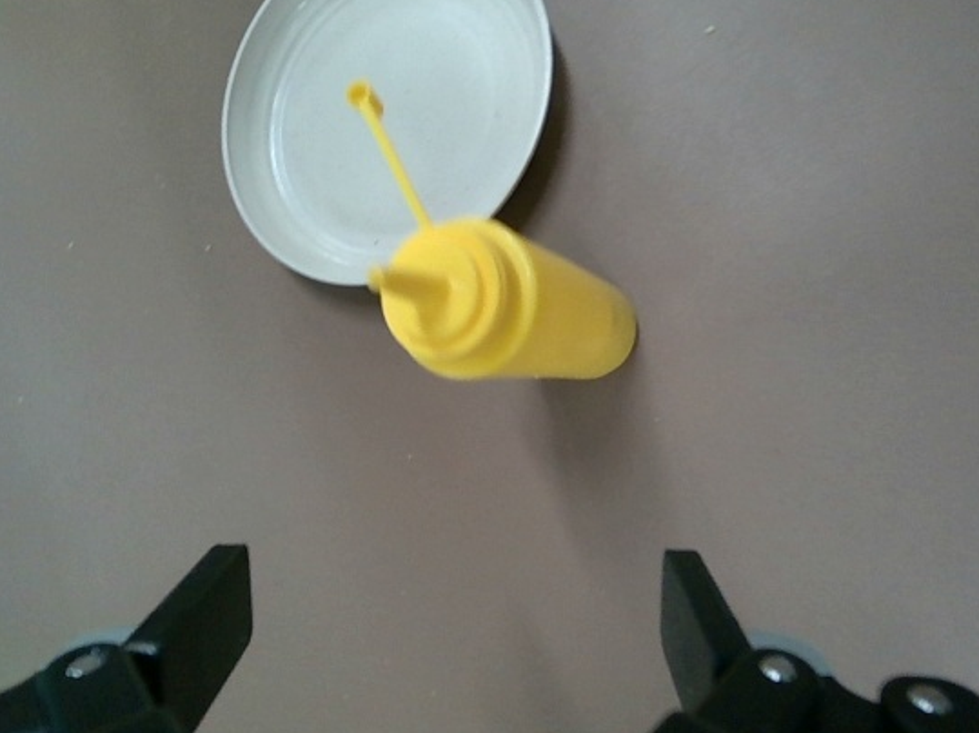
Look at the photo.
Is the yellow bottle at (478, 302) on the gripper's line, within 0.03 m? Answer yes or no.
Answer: no
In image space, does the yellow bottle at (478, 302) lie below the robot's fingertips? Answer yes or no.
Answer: no
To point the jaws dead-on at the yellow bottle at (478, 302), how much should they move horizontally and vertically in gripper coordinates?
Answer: right 0.003 m / up 0.059 m
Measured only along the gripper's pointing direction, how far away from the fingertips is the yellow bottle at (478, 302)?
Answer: 0.031 m
